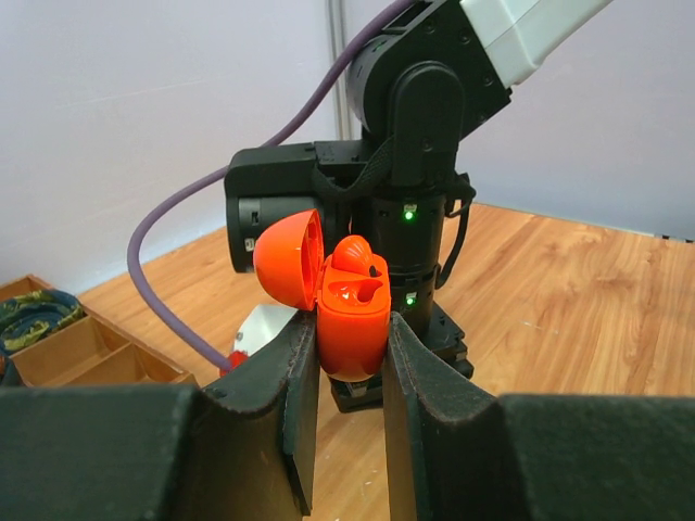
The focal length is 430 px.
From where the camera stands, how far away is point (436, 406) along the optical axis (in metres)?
0.07

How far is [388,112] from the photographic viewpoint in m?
0.20

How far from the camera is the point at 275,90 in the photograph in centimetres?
80.5

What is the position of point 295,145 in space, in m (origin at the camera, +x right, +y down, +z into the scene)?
(-0.034, -0.068, 0.244)

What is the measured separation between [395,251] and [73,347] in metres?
0.39

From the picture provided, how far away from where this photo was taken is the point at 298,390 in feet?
0.27

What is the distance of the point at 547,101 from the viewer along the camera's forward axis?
0.70 m

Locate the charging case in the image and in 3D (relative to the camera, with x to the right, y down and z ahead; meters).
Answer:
(353,315), at (0.000, 0.013, 0.108)

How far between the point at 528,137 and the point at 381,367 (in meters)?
0.74

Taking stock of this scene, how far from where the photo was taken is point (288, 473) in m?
0.07

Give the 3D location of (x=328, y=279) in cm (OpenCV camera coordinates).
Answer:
(-0.7, 0.4, 12.3)

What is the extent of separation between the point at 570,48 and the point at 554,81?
52 mm

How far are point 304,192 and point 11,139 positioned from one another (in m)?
0.49

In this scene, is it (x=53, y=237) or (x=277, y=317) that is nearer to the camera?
(x=277, y=317)

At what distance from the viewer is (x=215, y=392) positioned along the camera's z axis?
0.07m

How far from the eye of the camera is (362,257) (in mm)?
130

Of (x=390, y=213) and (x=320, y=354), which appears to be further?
(x=390, y=213)

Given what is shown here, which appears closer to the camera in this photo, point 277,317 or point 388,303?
point 388,303
